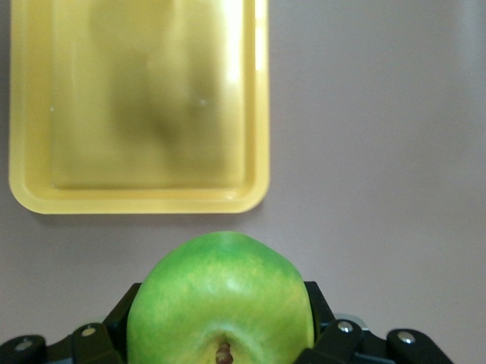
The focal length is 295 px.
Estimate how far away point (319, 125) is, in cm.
34.2
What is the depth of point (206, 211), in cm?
30.1
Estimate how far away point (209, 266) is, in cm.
11.4
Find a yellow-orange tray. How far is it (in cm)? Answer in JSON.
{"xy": [137, 200], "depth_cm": 29.8}
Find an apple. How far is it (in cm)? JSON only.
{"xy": [219, 293], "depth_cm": 10.7}
